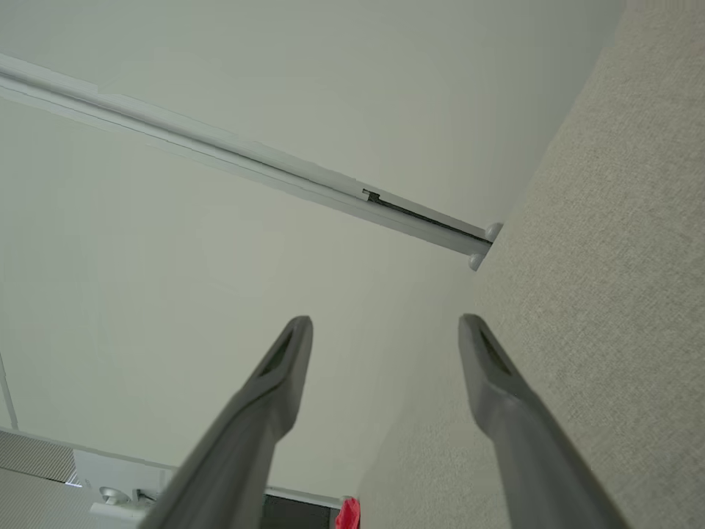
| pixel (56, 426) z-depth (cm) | 106.3 |
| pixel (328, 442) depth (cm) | 104.5 |
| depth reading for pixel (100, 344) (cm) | 91.7 |
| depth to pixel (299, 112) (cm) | 66.0 |
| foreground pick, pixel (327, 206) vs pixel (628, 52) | pixel (628, 52) |
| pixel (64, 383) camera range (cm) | 98.3 |
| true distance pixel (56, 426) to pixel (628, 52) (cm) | 148.9 |
